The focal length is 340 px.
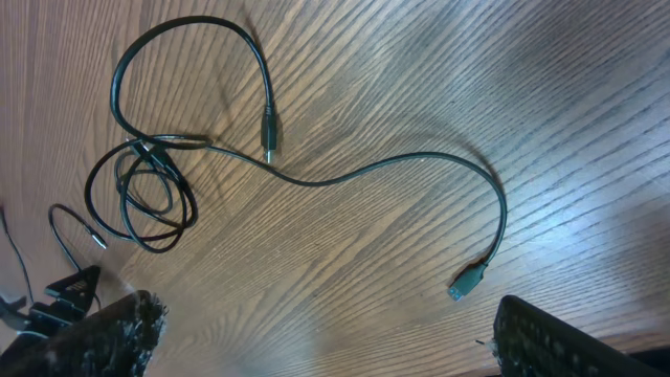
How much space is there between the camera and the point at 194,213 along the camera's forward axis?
397 millimetres

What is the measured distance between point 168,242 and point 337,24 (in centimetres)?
37.1

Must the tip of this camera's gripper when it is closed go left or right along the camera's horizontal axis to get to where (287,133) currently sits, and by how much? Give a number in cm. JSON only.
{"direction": "left", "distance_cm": 3.8}

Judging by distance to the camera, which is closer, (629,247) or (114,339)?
(114,339)

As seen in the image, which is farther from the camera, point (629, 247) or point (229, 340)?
point (229, 340)

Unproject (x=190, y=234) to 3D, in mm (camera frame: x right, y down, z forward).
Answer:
(-178, 59, 425)

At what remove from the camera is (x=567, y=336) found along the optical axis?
0.231 ft

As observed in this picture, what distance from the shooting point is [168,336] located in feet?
2.063

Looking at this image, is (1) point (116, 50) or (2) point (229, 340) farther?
(2) point (229, 340)

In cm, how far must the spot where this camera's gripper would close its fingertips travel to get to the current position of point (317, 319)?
34.1

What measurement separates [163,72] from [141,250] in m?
0.303

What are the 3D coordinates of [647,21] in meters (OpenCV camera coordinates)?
(0.157, -0.082, 0.168)

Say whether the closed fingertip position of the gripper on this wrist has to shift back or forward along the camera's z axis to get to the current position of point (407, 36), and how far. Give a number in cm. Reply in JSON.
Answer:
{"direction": "forward", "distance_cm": 11.9}

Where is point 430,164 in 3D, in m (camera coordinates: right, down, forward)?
(0.073, -0.016, 0.252)

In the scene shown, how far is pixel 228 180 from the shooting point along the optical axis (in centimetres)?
34.6

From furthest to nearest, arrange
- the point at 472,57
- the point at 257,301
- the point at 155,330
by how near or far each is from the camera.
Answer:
the point at 257,301
the point at 472,57
the point at 155,330

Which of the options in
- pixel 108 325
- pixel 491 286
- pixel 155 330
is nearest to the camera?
pixel 108 325

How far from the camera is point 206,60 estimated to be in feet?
0.927

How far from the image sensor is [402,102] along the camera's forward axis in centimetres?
23.6

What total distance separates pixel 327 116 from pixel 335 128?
0.011 m

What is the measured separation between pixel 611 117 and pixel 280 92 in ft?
0.721

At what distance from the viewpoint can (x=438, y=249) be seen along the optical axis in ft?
0.947

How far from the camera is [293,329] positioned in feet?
1.458

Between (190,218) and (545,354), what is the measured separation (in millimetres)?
397

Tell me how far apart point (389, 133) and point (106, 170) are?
1.221 ft

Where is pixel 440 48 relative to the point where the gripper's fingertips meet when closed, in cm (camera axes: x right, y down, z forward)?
(6.7, -12.1, 11.5)

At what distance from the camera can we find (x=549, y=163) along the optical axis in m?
0.219
